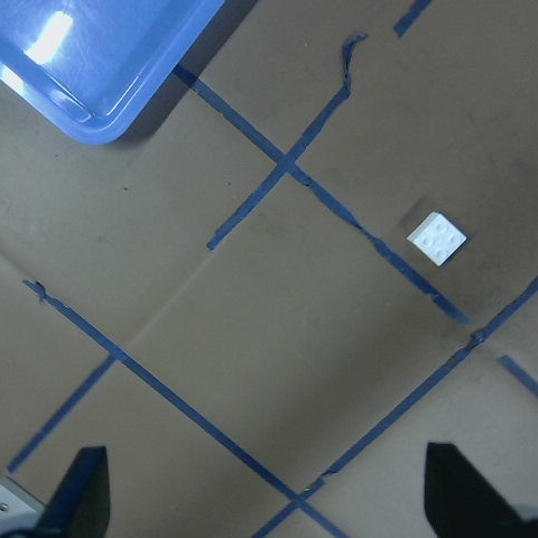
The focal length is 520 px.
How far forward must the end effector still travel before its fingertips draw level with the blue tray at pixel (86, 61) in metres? 0.305
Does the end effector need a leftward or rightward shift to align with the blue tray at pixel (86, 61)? left
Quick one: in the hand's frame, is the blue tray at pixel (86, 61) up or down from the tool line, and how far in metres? 0.210 up
